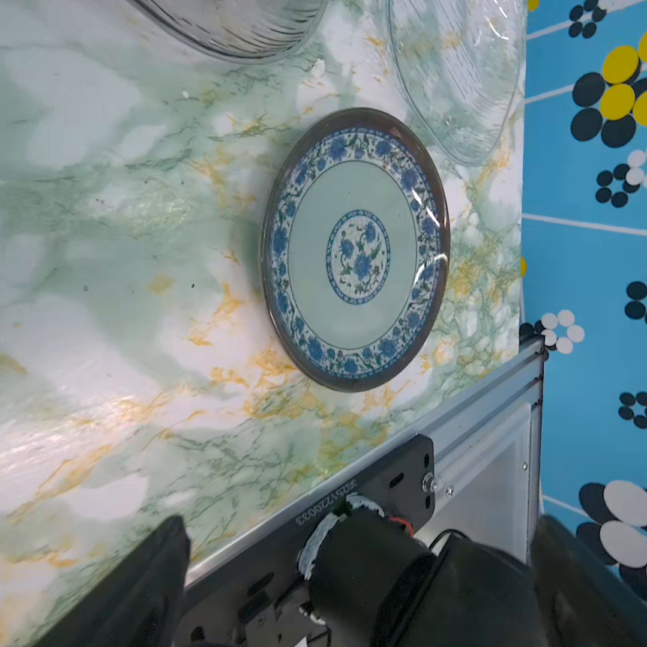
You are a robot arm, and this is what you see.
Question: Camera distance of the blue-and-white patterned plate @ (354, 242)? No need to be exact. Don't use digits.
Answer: Twenty-five centimetres

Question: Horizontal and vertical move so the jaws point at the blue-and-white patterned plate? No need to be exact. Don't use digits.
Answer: Right: zero centimetres, up: one centimetre

